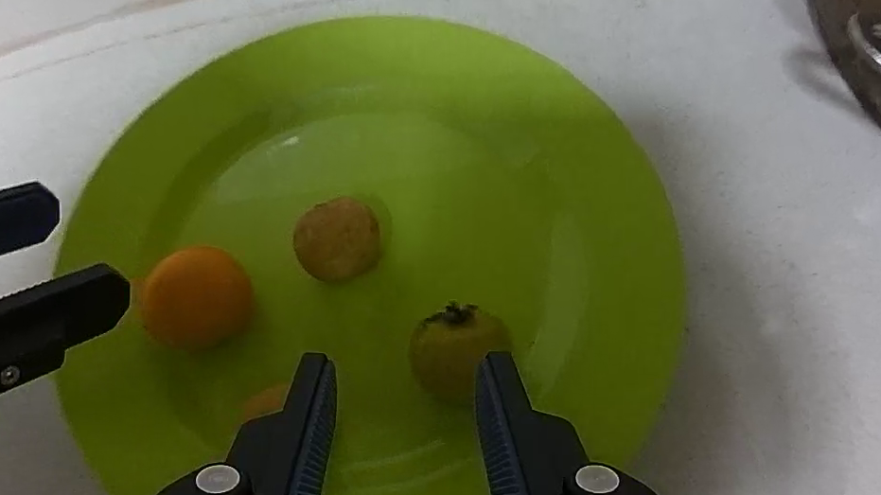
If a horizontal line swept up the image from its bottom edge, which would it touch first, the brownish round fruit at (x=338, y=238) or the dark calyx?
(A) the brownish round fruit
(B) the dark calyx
(B) the dark calyx
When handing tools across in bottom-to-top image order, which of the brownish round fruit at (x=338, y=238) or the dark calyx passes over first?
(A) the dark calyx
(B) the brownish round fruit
(A) the dark calyx
